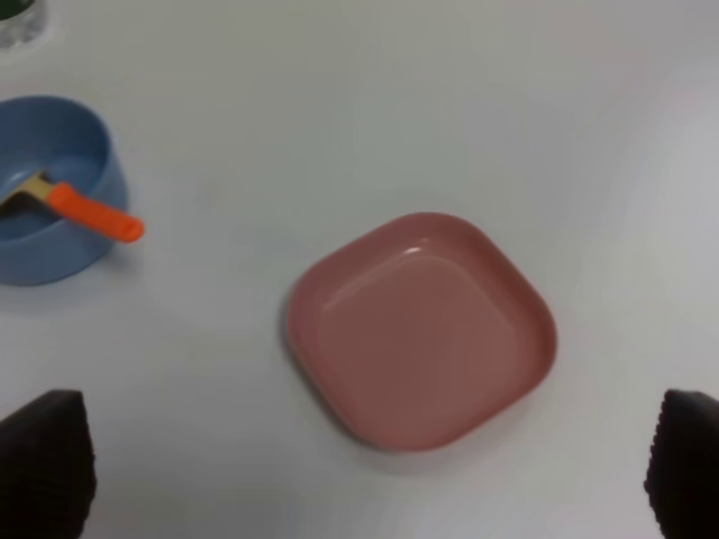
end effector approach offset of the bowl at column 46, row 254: 27 cm
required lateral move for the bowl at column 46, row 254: Left
